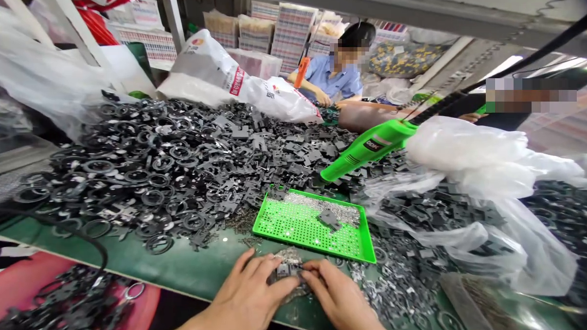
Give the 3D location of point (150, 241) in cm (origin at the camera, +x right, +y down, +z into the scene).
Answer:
(-25.8, 18.5, 25.2)

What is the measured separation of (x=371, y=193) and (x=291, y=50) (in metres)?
4.428

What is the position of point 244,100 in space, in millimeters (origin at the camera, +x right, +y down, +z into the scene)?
(-167, -294, 492)

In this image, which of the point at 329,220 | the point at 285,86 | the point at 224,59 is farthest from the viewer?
the point at 285,86

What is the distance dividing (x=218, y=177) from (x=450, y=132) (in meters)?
0.598

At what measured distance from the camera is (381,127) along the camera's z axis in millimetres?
190

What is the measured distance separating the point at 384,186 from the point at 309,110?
1.576 ft

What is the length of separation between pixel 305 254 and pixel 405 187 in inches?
12.30

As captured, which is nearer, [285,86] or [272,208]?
[272,208]

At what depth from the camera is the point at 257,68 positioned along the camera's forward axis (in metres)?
1.708

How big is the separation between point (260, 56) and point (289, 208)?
2.143 meters

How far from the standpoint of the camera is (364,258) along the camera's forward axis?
0.363 m

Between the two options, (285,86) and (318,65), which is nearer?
(285,86)

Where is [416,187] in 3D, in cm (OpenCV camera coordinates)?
(28.8, 6.9, 42.8)

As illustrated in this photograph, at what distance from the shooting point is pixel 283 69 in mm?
3768

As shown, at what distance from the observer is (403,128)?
0.179m

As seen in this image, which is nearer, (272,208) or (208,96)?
(272,208)

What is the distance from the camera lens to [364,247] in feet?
1.214

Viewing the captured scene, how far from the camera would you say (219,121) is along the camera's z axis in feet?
1.303

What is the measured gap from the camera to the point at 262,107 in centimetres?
53.5

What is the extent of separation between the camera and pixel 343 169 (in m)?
0.257

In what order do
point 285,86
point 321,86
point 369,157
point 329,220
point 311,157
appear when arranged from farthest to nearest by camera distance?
point 321,86
point 285,86
point 311,157
point 329,220
point 369,157

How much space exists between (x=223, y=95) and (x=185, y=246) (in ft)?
1.794
